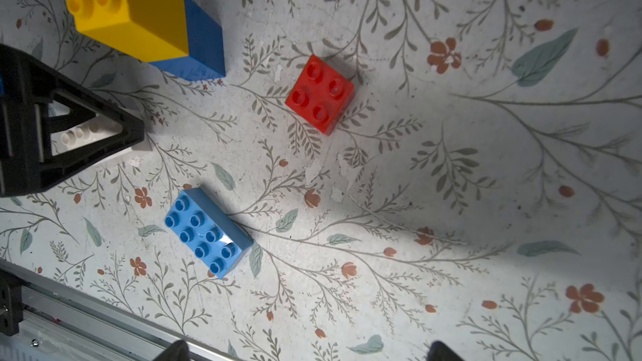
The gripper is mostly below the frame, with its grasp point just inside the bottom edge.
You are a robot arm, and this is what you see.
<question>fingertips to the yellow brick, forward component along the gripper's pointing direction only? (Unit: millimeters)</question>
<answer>77 mm</answer>
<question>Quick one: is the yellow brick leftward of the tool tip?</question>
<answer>yes</answer>
